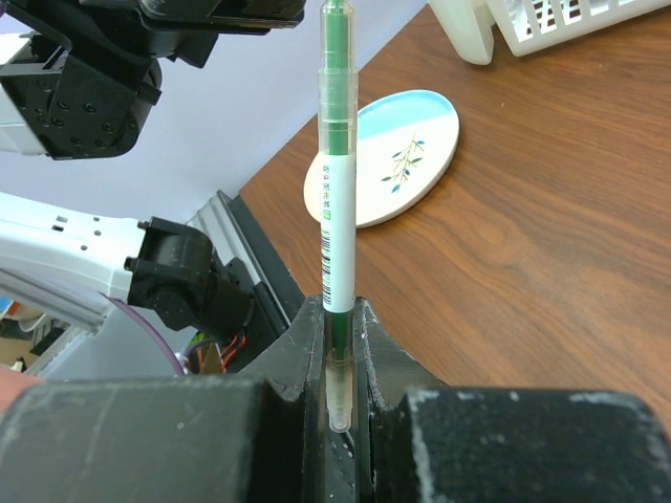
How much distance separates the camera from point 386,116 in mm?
530

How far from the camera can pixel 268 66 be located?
2.015ft

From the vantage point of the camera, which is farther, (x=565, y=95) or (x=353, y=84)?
(x=565, y=95)

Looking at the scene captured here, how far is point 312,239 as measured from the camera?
0.500 meters

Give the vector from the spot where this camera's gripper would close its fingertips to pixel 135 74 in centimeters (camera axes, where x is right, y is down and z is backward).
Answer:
(-11.7, -12.2, -8.2)

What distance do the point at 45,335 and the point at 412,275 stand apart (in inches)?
37.08

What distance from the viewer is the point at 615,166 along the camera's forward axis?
0.330 m

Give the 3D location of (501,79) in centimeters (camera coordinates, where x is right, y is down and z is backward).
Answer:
(17.7, -20.1, -46.0)

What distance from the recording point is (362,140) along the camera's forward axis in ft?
1.756

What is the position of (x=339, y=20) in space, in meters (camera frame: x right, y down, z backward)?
(-0.001, -0.054, -0.093)

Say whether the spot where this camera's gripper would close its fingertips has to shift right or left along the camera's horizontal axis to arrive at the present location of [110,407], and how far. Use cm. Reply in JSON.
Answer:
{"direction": "left", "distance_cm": 1.7}

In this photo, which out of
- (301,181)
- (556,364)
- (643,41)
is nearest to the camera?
(556,364)

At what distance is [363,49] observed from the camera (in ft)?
2.162

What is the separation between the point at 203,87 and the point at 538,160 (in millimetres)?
466

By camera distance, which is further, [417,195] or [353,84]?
[417,195]

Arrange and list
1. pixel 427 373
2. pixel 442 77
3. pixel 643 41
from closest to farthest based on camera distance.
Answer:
pixel 427 373 < pixel 643 41 < pixel 442 77

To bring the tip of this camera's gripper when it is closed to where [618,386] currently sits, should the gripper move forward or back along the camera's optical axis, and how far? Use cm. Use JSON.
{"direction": "forward", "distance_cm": 10.5}

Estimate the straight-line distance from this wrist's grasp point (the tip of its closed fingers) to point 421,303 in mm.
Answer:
230

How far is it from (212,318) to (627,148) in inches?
16.13

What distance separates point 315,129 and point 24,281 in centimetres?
49.6

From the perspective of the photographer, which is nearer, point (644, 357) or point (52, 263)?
point (644, 357)

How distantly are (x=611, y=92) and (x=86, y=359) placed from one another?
780mm

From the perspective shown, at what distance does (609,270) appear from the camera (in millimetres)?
292

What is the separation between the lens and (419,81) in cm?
54.9

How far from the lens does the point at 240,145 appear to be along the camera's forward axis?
26.02 inches

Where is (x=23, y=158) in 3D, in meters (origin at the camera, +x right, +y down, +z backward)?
(-0.426, -0.132, -0.541)

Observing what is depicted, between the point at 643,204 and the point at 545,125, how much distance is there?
12.8cm
